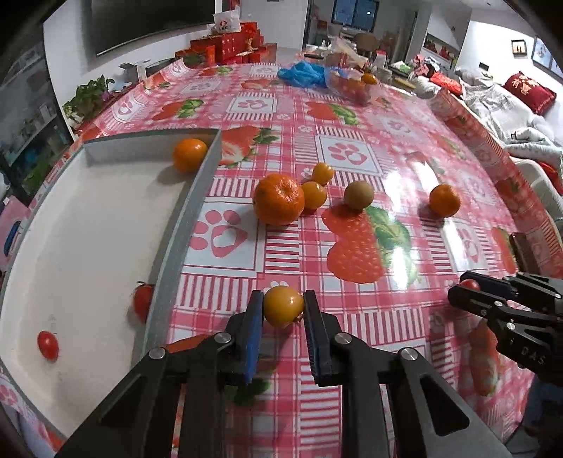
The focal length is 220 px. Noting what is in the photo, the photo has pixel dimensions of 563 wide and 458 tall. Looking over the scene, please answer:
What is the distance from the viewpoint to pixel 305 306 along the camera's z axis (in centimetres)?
10.7

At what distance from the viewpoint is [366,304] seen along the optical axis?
0.472ft

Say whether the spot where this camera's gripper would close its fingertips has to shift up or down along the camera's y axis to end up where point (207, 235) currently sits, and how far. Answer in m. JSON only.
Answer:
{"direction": "up", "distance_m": 0.039}

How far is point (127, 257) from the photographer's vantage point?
0.142 meters

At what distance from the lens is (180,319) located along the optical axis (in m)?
0.128

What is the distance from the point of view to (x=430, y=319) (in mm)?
139

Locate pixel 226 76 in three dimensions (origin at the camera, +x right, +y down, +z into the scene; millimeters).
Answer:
(-135, -388, 393)

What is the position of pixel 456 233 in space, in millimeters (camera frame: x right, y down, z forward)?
(196, -8, 189)

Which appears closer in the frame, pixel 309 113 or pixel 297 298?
pixel 297 298

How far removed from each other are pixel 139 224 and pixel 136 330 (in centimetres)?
9.1

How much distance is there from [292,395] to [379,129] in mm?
358

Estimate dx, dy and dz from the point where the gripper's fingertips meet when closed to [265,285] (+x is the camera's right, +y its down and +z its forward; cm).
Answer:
(-1.2, -0.4, 1.6)

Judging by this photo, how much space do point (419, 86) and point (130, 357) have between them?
2.883 metres

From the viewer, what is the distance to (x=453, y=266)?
0.546 ft

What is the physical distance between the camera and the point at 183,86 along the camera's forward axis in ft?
1.163

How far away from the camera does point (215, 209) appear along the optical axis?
17.8 centimetres

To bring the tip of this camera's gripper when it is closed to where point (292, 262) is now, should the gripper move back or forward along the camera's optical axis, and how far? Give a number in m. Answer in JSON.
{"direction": "forward", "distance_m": 0.027}

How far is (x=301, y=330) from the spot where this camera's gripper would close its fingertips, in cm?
2.6

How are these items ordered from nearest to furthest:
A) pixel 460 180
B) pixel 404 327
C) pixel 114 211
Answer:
pixel 404 327 → pixel 114 211 → pixel 460 180

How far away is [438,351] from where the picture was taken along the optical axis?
0.405 feet

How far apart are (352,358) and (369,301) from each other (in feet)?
0.288

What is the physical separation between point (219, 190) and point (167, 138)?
0.297ft

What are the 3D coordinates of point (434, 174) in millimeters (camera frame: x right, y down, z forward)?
(214, -95, 245)

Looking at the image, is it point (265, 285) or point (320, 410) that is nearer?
point (320, 410)

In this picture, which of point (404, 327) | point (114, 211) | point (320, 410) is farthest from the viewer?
point (114, 211)

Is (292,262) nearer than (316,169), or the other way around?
(292,262)

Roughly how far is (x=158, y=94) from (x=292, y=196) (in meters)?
0.425
